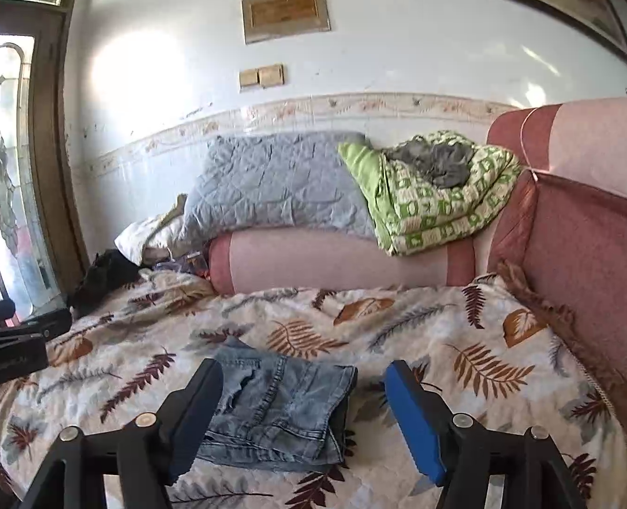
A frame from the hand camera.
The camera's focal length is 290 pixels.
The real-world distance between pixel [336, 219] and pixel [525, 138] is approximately 615 mm.
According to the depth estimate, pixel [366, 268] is 766 mm from the camera.
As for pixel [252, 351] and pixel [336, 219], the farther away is pixel [336, 219].
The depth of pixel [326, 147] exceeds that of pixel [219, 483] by 593 mm.
